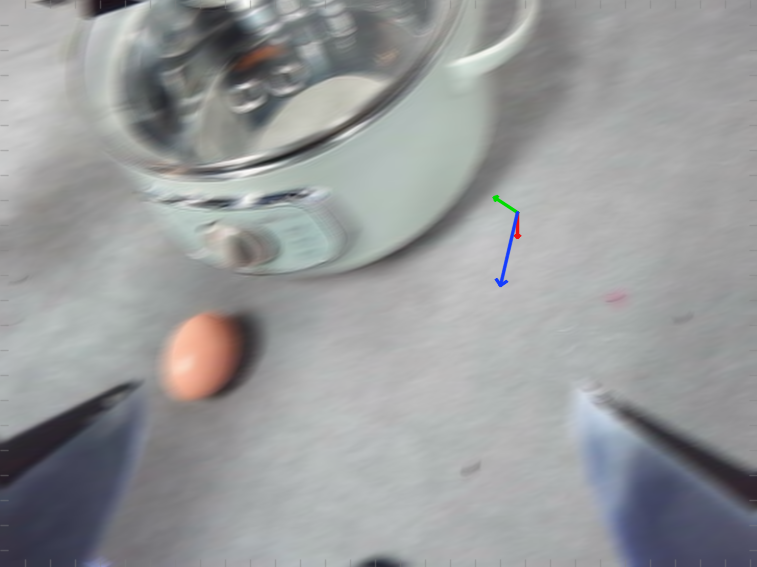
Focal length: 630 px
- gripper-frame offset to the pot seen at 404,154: 18mm to the right, then 12mm up, then 225mm forward
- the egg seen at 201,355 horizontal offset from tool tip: 106mm to the left
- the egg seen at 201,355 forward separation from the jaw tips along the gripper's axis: 234mm
